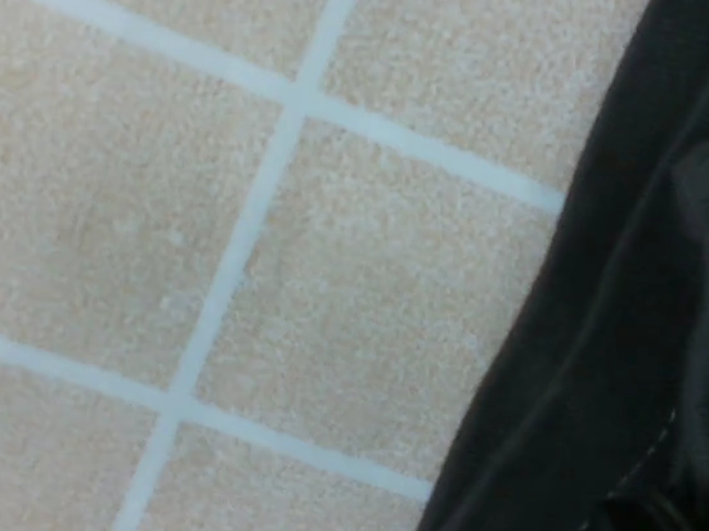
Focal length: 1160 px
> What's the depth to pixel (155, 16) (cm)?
Around 12 cm.
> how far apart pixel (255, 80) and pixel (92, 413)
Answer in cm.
I get 4 cm.
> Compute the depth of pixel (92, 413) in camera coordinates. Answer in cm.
It's 13 cm away.
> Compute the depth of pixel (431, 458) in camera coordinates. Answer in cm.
It's 14 cm away.
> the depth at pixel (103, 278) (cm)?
13 cm or so.
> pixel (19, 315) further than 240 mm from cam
No
